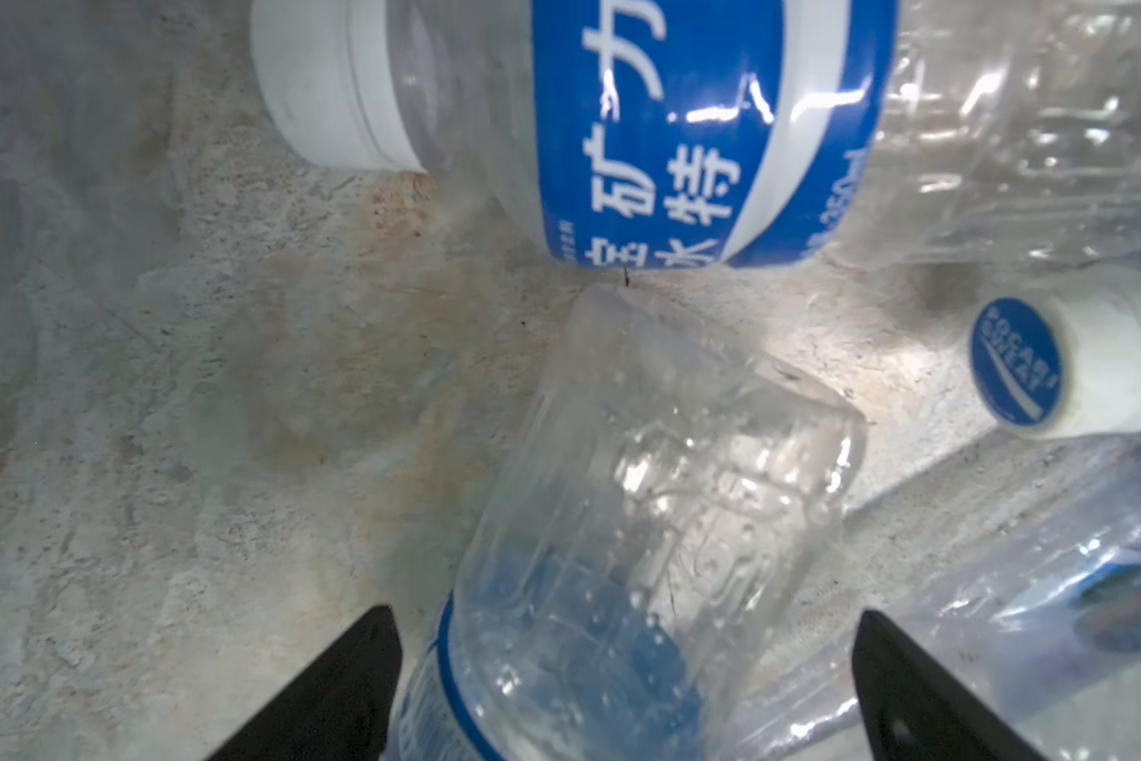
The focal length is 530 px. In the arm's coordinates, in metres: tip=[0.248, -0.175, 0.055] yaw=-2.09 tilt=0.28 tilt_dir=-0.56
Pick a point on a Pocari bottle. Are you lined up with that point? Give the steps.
Pocari bottle: at (1079, 40)
Spot straight below the gripper: (618, 495)
Gap right in the picture ~ 0.060 m
Gap up in the picture ~ 0.089 m
Picture right, in the arm's axes = (cos(yaw), sin(yaw)) = (cos(-2.09), sin(-2.09)) = (-0.496, -0.868)
Picture up, in the arm's axes = (-sin(yaw), cos(yaw)) = (0.868, -0.496)
Move = gap right * picture right + gap up * picture up = 0.060 * (-0.496, -0.868) + 0.089 * (0.868, -0.496) = (0.047, -0.096) m
Goal = tip + move = (0.248, -0.175) + (0.047, -0.096) = (0.295, -0.271) m
Distance to move = sqrt(0.047**2 + (-0.096)**2) = 0.107 m
Lined up (within 0.02 m)? 0.107 >= 0.02, so no
